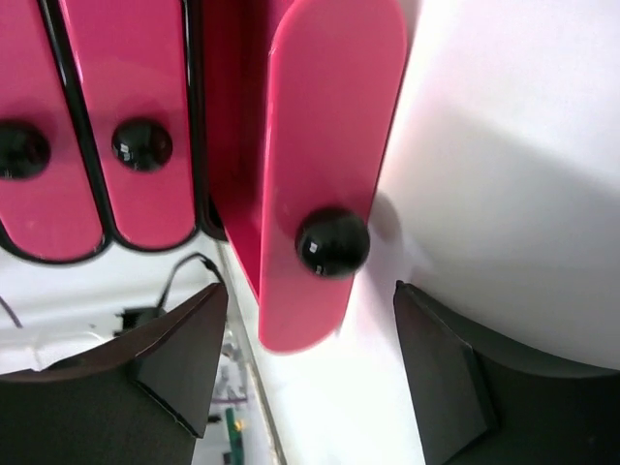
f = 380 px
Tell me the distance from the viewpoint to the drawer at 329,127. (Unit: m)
0.134 m
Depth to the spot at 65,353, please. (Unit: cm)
50.5 cm
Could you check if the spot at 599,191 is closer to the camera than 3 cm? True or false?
False
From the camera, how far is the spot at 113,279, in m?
0.885 m
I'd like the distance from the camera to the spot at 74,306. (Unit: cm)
89.0 cm
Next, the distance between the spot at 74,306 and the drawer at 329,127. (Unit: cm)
97.3 cm
